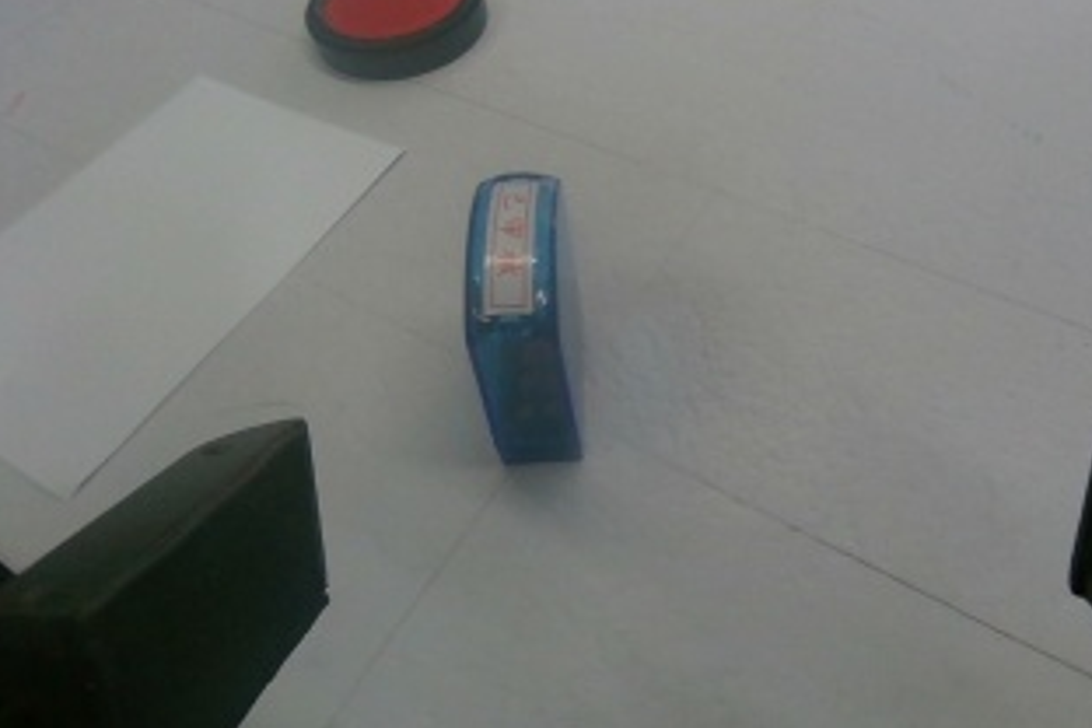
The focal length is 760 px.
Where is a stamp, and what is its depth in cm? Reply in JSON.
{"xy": [523, 302], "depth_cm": 15.3}
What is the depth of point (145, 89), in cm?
29.3
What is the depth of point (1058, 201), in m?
0.232
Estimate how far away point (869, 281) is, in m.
0.221
